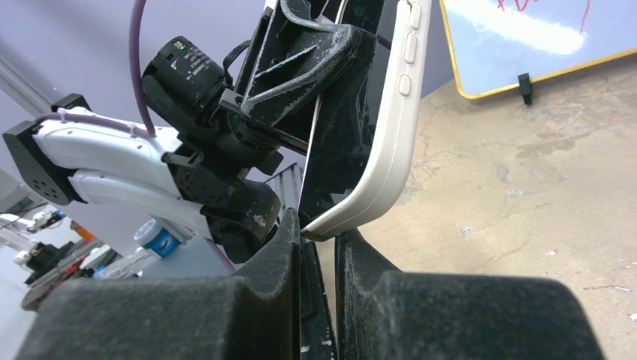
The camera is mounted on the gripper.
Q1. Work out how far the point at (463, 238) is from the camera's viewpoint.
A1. It's roughly 35.2 centimeters from the lens.

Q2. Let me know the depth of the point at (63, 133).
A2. It's roughly 35.3 centimeters from the lens.

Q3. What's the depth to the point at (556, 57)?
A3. The depth is 42.3 centimeters.

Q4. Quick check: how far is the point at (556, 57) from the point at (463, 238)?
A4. Looks like 28.3 centimeters.

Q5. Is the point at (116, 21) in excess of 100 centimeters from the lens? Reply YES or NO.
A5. NO

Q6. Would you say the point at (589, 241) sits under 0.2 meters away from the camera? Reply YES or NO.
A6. NO

